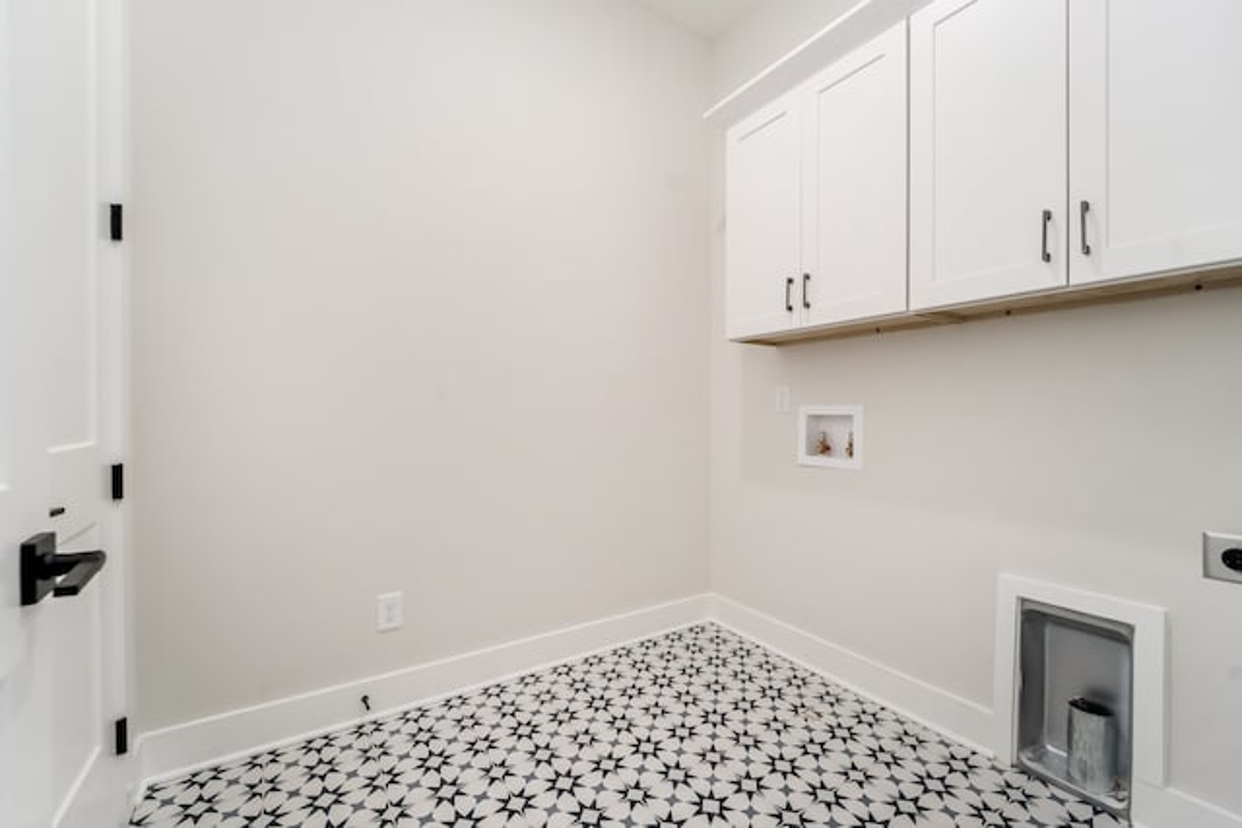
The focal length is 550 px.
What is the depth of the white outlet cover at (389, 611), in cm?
202.0
